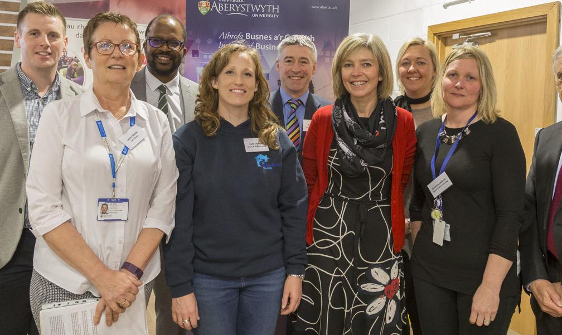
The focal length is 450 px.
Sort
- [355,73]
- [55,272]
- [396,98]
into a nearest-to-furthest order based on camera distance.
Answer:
[55,272] < [355,73] < [396,98]

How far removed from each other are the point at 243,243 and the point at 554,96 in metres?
2.27

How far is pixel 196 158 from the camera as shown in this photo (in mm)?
1694

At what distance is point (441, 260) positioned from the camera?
5.69ft

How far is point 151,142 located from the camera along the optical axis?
5.44 ft

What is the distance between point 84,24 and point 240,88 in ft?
21.1

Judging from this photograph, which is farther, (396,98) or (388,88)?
(396,98)

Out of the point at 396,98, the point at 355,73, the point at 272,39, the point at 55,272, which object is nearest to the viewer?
the point at 55,272

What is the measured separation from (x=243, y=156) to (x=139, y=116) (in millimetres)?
407

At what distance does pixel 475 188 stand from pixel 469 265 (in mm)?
298

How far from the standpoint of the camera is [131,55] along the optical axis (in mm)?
1635

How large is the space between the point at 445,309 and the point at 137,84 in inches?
72.3

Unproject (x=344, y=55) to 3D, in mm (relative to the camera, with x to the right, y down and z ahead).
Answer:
(270, -476, 1893)

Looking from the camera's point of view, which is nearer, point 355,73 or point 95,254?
point 95,254

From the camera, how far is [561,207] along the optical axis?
170 cm

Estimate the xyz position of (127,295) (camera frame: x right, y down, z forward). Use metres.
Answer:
(-0.52, 0.43, 1.53)

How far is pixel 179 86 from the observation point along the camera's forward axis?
2.45 metres

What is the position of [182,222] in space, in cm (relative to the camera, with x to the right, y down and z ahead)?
(-36, 20, 165)

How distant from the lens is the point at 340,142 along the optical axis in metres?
1.84

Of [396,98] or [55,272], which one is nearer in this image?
[55,272]

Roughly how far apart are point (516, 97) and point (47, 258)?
3040 millimetres

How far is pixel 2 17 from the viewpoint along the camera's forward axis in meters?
5.03

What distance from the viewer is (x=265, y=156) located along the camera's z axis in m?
1.74
